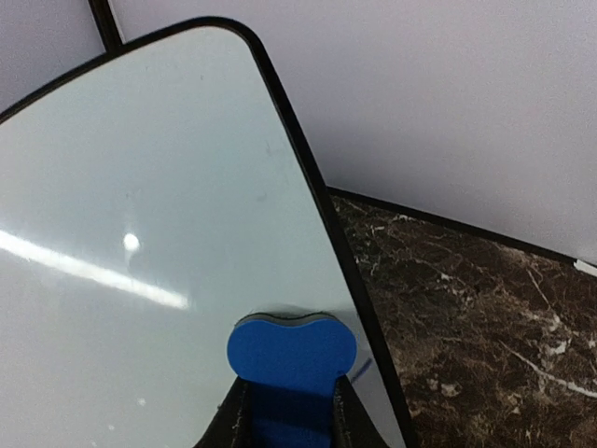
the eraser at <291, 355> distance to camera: 85 mm
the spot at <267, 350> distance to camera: 86 mm
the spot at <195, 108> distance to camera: 105 mm
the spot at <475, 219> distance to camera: 325 mm
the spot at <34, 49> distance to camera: 405 mm
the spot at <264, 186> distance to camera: 105 mm
